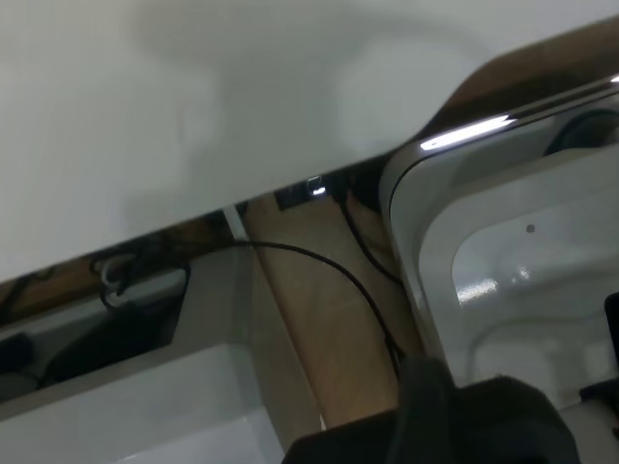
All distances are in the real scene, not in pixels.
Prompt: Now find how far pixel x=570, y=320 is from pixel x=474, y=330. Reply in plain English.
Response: The distance of pixel x=474, y=330 from pixel x=570, y=320 is about 10.3 cm.

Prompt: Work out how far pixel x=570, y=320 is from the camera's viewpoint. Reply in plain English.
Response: From the viewpoint of this photo, pixel x=570, y=320 is 78.5 cm away.

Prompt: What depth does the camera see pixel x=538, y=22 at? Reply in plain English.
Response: Relative to the camera, pixel x=538, y=22 sits at a depth of 32.1 cm.

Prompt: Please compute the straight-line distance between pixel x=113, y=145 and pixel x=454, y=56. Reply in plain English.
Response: distance from pixel x=113, y=145 to pixel x=454, y=56 is roughly 15.6 cm

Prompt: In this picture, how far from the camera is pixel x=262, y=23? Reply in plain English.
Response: In this image, the depth of pixel x=262, y=23 is roughly 31.5 cm.

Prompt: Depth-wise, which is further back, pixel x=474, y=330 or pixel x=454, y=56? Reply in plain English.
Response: Checking pixel x=474, y=330 against pixel x=454, y=56, the farther from the camera turns out to be pixel x=474, y=330.

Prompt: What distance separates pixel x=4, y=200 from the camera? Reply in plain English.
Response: Pixel x=4, y=200 lies at roughly 33.4 cm from the camera.

